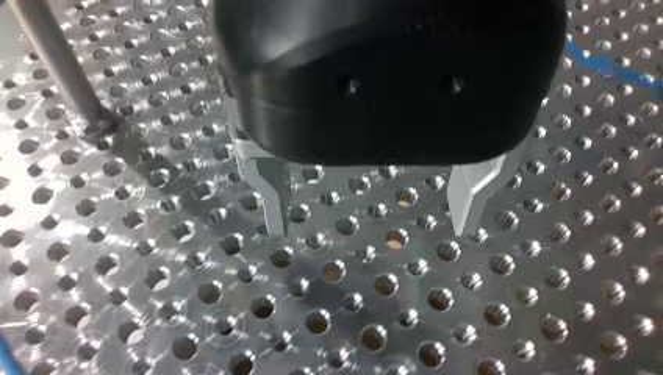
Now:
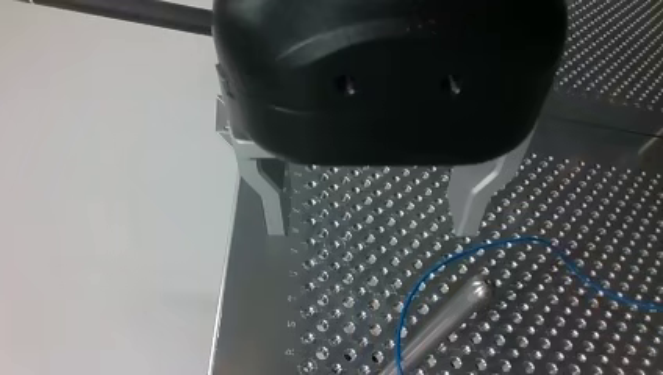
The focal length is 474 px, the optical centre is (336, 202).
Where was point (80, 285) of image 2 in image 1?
out of view
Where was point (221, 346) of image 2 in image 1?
out of view
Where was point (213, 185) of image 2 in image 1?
out of view
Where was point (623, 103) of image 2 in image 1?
out of view
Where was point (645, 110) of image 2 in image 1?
out of view
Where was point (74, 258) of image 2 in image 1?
out of view
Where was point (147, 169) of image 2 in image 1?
out of view
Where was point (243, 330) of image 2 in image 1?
out of view
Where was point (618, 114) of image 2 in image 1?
out of view
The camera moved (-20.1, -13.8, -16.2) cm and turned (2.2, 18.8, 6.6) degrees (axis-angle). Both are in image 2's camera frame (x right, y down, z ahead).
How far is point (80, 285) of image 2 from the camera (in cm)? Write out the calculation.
Match in image 1: out of view, so can't triangulate
Depth by eye ≈ 35.6 cm
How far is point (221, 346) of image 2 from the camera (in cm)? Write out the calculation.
Match in image 1: out of view, so can't triangulate
Depth by eye ≈ 31.9 cm
